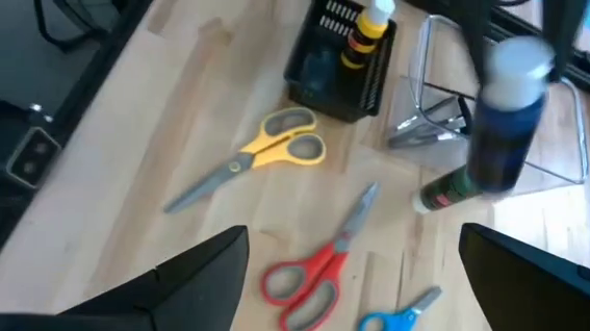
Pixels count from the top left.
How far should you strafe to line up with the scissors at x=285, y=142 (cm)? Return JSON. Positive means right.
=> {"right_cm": -6.2}
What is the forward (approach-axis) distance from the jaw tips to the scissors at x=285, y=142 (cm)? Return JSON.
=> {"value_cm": 27.9}
